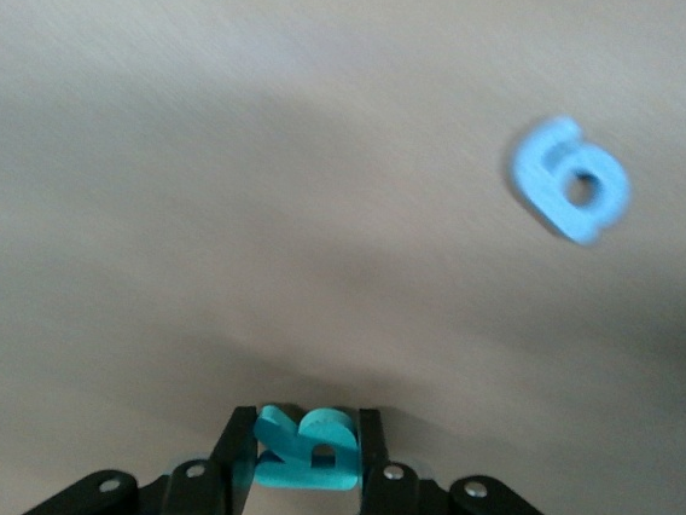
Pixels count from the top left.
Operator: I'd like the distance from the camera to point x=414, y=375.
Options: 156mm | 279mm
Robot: 156mm
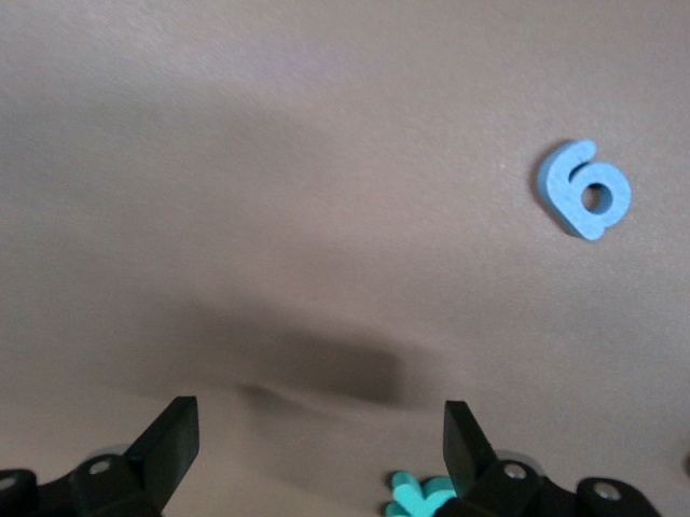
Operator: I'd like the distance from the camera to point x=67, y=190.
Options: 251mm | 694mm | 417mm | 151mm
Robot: 151mm
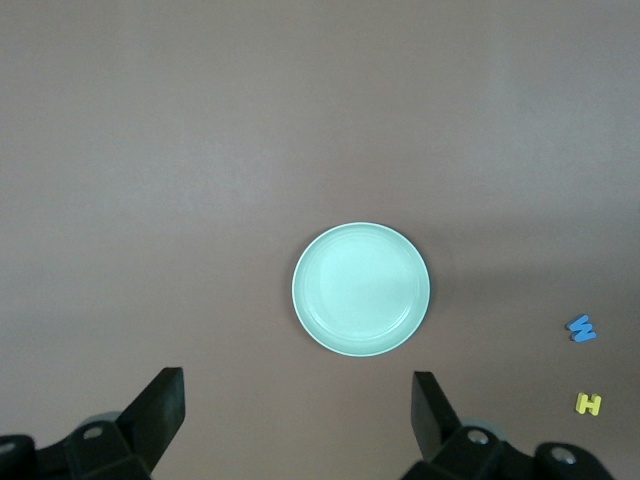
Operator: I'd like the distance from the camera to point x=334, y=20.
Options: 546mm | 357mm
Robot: 546mm
